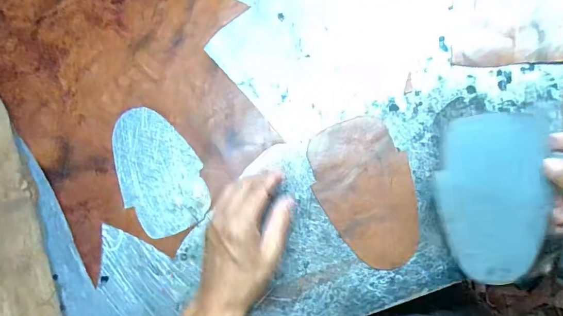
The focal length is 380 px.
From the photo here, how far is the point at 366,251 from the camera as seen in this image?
409 millimetres

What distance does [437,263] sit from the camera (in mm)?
399

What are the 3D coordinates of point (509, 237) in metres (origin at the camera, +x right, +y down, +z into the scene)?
(0.206, 0.072, 0.341)

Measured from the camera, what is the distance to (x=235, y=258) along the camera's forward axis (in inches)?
12.95

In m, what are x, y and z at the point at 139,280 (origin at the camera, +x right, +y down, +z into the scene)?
(-0.163, 0.140, 0.431)

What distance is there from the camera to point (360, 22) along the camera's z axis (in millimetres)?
440

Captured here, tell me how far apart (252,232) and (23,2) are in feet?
1.38

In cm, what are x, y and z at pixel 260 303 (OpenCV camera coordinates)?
(-2.3, 16.2, 41.8)

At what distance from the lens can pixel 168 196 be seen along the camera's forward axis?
1.450ft

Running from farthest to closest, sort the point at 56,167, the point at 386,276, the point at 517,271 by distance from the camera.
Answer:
1. the point at 56,167
2. the point at 386,276
3. the point at 517,271

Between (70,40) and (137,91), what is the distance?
109mm

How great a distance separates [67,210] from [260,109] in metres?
0.26

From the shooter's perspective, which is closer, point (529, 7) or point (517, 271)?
point (517, 271)

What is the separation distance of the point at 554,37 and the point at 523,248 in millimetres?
240

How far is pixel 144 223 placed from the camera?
440mm

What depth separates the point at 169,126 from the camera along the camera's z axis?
45.1 cm

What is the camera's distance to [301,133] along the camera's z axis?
1.425 ft

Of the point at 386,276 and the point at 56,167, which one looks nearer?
the point at 386,276

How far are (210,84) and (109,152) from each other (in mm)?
145

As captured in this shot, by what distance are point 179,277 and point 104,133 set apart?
19.3 centimetres

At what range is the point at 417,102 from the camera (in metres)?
0.43

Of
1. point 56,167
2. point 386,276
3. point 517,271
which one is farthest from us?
point 56,167

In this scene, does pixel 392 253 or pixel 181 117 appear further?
pixel 181 117
